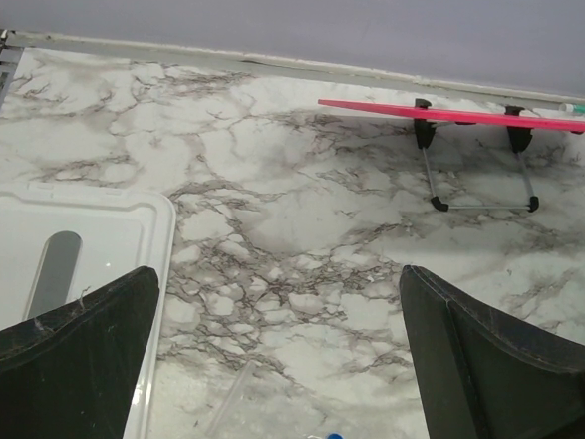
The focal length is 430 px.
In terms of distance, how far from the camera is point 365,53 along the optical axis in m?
0.639

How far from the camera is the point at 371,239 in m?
0.528

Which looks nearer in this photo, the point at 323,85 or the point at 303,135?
the point at 303,135

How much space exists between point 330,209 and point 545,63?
1.392ft

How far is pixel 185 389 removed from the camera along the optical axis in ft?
1.389

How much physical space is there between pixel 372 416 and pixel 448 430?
1.204 feet

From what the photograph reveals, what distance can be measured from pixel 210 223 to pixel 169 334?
132 mm

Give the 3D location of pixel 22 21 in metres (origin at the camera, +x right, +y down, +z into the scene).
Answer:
(-0.370, -0.272, 0.596)

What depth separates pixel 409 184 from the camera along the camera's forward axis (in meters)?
0.574

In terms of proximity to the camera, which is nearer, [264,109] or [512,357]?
[512,357]

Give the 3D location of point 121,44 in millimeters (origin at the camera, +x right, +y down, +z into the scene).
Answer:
(-242, -247, 614)

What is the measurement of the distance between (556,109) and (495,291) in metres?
0.371

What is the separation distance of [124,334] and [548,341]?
0.104m

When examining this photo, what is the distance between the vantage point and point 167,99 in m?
0.580

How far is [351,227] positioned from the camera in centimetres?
53.1

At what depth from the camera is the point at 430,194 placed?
1.872ft

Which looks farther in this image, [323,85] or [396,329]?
[323,85]

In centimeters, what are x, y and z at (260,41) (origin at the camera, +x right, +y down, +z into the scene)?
(-4.6, -25.7, 62.4)

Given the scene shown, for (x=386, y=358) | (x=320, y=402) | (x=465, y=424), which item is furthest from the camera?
(x=386, y=358)

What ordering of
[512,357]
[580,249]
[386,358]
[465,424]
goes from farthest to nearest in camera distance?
[580,249]
[386,358]
[465,424]
[512,357]

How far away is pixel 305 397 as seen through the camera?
0.435 meters

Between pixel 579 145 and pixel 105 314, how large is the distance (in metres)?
0.748

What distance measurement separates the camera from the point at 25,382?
76 mm
